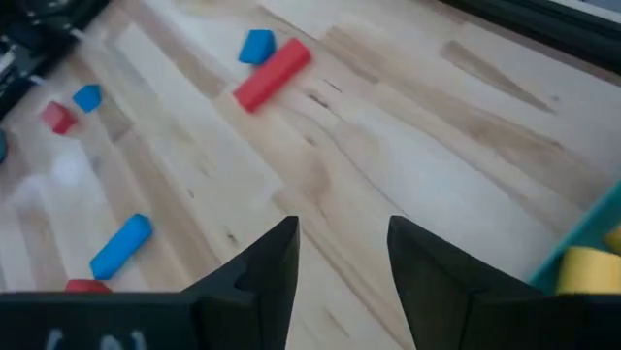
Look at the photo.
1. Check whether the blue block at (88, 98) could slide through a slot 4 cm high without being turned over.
Yes
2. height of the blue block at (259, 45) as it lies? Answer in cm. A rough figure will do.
2 cm
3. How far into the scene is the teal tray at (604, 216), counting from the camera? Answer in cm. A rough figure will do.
18 cm
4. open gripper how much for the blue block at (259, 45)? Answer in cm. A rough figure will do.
3 cm
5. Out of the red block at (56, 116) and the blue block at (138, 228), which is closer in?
The blue block
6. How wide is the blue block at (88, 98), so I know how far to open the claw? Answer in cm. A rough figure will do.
4 cm
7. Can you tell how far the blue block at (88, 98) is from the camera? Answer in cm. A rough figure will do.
45 cm
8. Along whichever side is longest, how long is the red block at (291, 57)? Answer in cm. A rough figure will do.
9 cm
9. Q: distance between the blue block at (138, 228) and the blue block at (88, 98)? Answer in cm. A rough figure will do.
25 cm
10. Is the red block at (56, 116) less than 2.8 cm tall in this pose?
Yes
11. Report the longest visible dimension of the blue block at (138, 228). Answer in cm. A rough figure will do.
8 cm
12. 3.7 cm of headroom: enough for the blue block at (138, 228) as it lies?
Yes
